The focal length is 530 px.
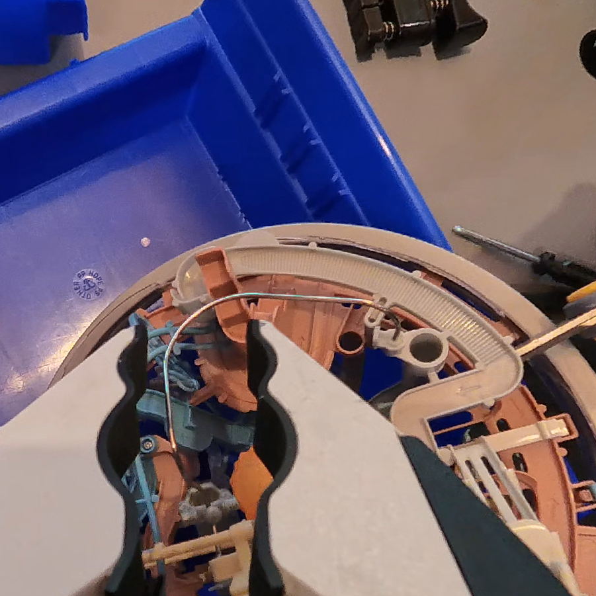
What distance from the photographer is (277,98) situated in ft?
0.779

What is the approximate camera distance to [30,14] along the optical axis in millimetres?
236

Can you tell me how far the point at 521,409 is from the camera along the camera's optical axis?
0.176 m

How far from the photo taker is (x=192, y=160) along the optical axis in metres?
0.292

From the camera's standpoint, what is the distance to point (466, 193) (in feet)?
1.170

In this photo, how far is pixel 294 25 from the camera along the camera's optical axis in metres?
0.218

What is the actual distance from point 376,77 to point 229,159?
0.116 m

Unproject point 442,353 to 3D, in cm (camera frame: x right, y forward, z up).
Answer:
(4.0, 16.8, -1.9)

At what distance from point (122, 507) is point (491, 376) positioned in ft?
0.404

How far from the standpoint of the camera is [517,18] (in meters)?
0.400

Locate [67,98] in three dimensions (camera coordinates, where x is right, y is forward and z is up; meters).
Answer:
(-0.099, 0.223, 0.081)

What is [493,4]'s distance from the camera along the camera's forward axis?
0.396 m

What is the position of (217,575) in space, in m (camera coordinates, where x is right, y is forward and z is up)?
(-0.023, 0.133, -0.076)

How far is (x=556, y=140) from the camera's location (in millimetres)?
391
